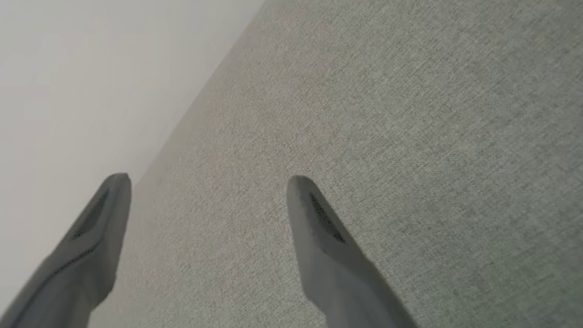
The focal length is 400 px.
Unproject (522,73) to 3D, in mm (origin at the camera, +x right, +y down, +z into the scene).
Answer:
(86, -35, 167)

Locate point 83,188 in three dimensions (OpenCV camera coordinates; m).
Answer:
(-0.404, 0.054, 0.729)

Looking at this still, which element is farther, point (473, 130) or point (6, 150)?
point (6, 150)

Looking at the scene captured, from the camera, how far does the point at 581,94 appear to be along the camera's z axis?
0.150m

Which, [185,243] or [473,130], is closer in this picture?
[473,130]

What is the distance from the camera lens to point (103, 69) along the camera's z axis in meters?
0.600

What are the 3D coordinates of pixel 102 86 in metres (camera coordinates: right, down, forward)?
(-0.316, -0.128, 0.617)

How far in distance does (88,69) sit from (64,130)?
13.2 centimetres

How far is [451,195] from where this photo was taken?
0.566 feet

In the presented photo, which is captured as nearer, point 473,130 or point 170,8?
point 473,130

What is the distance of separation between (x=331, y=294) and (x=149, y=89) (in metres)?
0.634

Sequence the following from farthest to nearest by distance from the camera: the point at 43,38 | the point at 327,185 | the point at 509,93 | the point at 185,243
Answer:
the point at 43,38
the point at 185,243
the point at 327,185
the point at 509,93

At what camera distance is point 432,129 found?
0.187m

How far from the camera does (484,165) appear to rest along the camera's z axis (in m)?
0.166

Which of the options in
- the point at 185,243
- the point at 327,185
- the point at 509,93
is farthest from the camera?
the point at 185,243

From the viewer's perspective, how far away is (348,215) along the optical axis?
20.4cm

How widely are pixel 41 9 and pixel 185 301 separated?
0.494 meters

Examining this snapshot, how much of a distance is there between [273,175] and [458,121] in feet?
0.369

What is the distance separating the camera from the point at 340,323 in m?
0.081

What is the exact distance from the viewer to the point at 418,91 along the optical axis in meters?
0.198

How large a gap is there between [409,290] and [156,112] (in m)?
0.597

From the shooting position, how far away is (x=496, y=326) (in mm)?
149

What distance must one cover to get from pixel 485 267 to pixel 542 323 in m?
0.022
